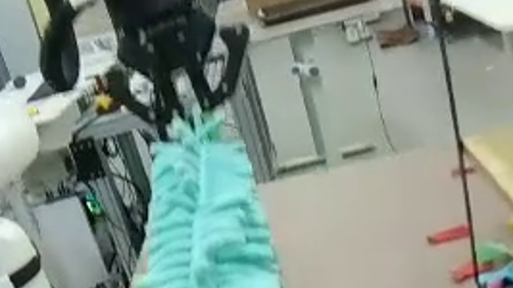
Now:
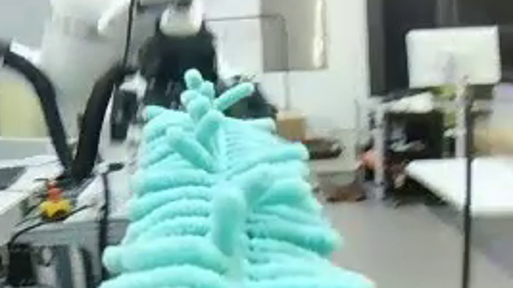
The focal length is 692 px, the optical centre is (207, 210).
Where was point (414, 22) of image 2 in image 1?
out of view
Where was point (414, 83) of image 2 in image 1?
out of view
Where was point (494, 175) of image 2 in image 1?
out of view
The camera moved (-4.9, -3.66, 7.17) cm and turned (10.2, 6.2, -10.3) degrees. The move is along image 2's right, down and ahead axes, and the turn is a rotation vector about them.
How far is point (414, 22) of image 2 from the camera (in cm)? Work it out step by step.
In image 1: out of view, so can't triangulate
Depth ≈ 620.4 cm
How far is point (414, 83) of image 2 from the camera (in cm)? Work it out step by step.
In image 1: out of view, so can't triangulate
Depth ≈ 493.6 cm
